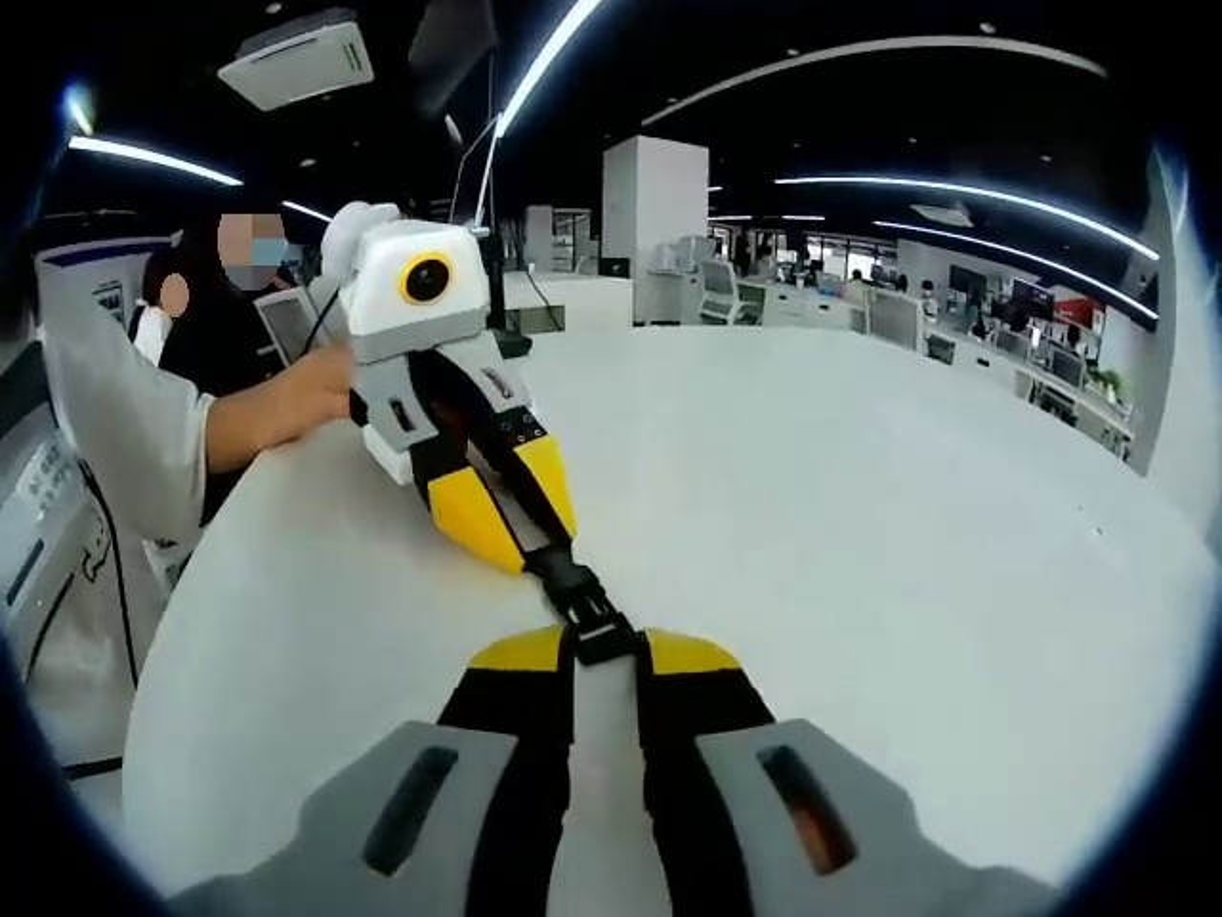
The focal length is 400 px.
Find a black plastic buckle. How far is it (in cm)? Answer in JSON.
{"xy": [604, 635], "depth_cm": 12.6}
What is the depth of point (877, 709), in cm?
9.7
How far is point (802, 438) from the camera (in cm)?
30.1
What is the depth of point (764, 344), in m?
0.641
